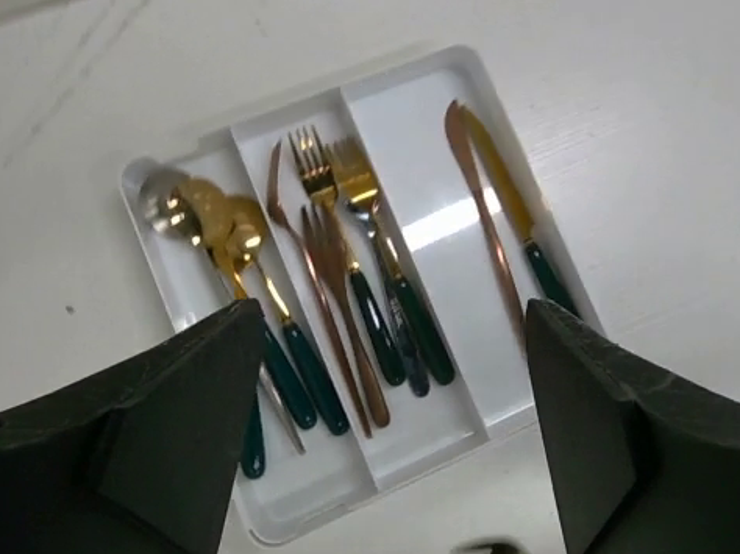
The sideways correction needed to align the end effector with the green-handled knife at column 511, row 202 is 0.08 metres to the right.
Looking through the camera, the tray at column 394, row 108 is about 0.46 metres away.
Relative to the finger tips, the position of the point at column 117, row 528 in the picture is lower.
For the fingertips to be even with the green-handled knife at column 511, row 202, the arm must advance 0.23 metres.
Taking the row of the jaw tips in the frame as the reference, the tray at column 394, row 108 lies above it.
